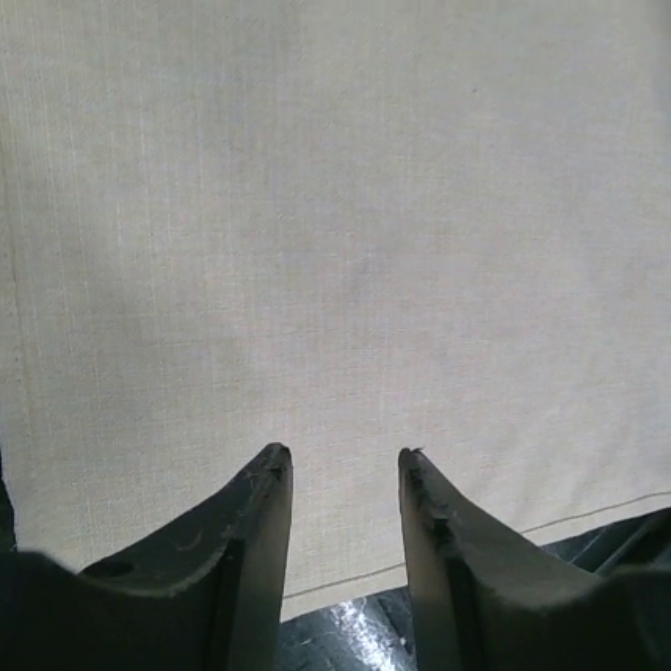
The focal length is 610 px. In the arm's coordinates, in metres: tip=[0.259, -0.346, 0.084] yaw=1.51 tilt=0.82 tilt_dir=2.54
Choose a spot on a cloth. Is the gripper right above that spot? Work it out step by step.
Cloth: pixel (527, 242)
Where the gripper would land: (248, 401)
Gap right in the image ≈ 0.123 m
Gap up in the image ≈ 0.057 m
Image right, in the arm's axes = (cos(yaw), sin(yaw)) = (cos(1.51), sin(1.51)) = (0.061, 0.998)
Image up, in the arm's axes = (-sin(yaw), cos(yaw)) = (-0.998, 0.061)
Move = gap right × image right + gap up × image up = 0.123 × (0.061, 0.998) + 0.057 × (-0.998, 0.061) = (-0.049, 0.126) m
Target = tip + move = (0.259, -0.346) + (-0.049, 0.126) = (0.210, -0.220) m
Length of the move = √((-0.049)² + 0.126²) = 0.135 m
Lined up (within 0.02 m)? 0.135 ≥ 0.02, so no
